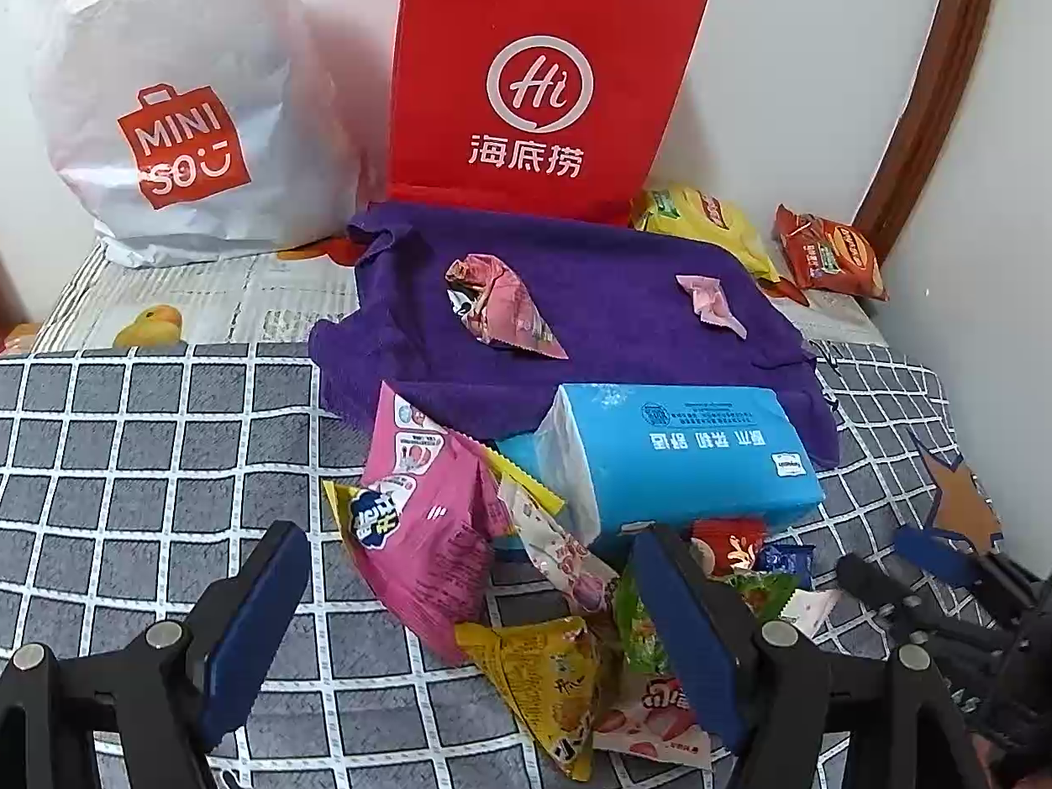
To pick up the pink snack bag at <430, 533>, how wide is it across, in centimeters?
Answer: 6.8
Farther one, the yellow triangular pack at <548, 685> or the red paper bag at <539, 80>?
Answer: red paper bag
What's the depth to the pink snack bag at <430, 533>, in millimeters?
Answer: 207
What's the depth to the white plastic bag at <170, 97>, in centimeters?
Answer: 26.5
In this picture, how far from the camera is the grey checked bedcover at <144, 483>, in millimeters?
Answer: 248
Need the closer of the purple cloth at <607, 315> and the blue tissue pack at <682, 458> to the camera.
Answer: blue tissue pack
